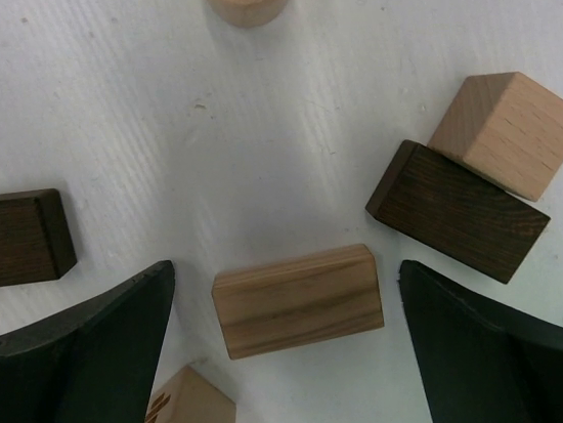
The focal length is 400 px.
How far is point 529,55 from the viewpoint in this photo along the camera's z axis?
139 mm

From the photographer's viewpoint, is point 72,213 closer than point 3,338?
No

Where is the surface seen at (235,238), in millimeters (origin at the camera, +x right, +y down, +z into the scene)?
(-17, 10, 151)

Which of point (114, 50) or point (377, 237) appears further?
point (377, 237)

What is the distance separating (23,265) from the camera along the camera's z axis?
5.34 inches

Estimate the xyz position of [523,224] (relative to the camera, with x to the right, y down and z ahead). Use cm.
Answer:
(8.7, 0.5, 14.1)

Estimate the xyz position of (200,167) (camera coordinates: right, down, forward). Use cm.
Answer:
(-2.9, -1.6, 14.3)

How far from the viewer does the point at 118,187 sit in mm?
144

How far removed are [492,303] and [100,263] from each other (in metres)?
0.13

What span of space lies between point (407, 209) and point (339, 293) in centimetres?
3.8

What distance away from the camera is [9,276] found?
136 mm

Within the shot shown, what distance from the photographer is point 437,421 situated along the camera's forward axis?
0.11m

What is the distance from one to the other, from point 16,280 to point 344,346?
4.86 inches

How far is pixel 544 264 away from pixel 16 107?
20.5 cm

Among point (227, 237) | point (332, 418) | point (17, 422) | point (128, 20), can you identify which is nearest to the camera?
point (17, 422)

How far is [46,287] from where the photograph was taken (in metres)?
0.15

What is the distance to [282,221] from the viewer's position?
5.91 inches

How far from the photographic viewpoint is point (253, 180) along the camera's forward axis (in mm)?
145

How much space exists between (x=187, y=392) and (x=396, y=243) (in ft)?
0.32

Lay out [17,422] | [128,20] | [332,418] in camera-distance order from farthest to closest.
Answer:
[332,418] > [128,20] > [17,422]

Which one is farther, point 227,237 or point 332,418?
point 332,418

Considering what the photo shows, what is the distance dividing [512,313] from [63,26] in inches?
6.00

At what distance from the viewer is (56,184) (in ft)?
0.47
